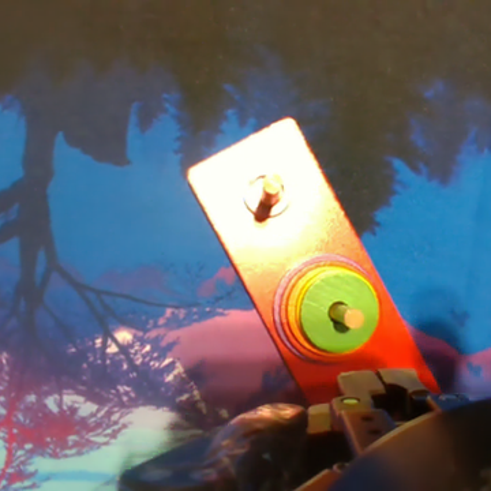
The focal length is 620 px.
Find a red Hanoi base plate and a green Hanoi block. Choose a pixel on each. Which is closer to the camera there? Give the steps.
Red Hanoi base plate: at (306, 232), depth: about 30.0 cm
Green Hanoi block: at (341, 291), depth: about 26.2 cm
Compare the depths: 26.2 < 30.0
Closer to the camera: green Hanoi block
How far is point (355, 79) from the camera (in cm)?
30.9
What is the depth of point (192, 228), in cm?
30.2
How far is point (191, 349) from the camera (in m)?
0.30
